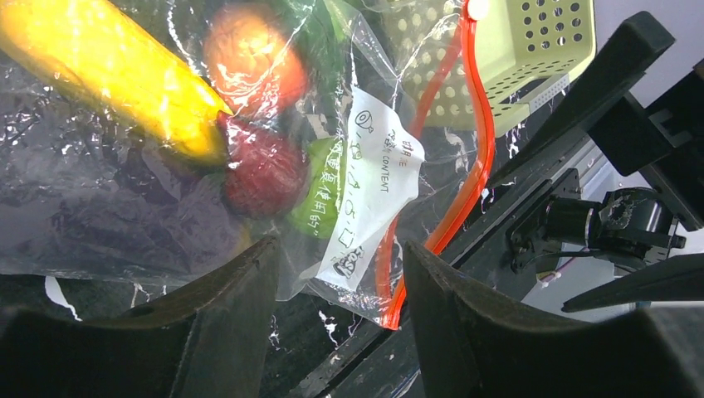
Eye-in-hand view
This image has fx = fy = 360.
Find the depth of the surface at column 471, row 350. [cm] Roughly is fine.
7
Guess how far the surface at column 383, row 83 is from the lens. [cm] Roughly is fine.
20
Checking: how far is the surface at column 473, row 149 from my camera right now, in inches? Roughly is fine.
8
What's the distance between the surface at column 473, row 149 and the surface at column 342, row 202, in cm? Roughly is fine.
8
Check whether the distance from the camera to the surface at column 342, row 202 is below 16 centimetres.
Nope
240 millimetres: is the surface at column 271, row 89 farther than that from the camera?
Nope
